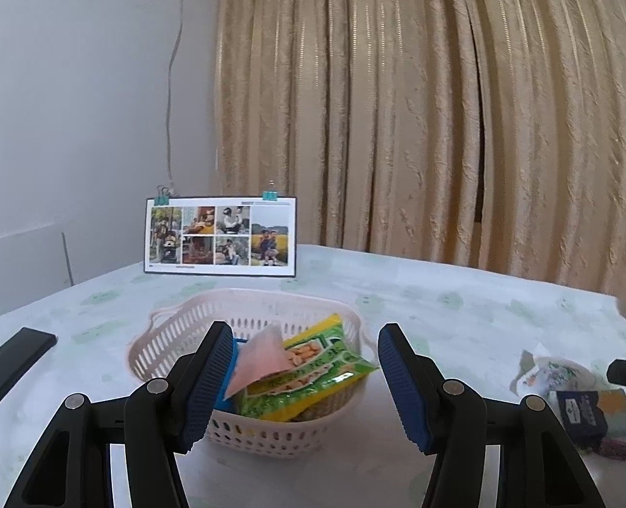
Give an estimate of the distance between the point at 405,81 and the point at 213,51. Give it in inches. Just the number.
33.2
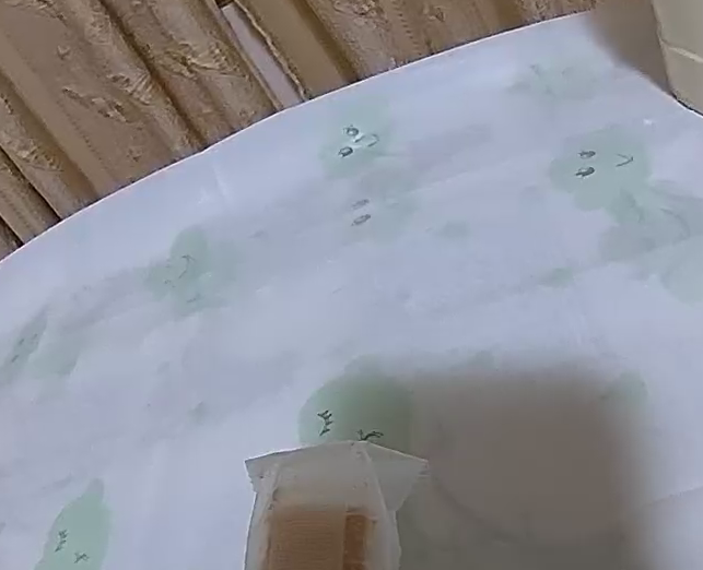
Give an estimate of the distance between the point at 406,475 and the point at 256,177. Give it in inches. Just the number.
11.0
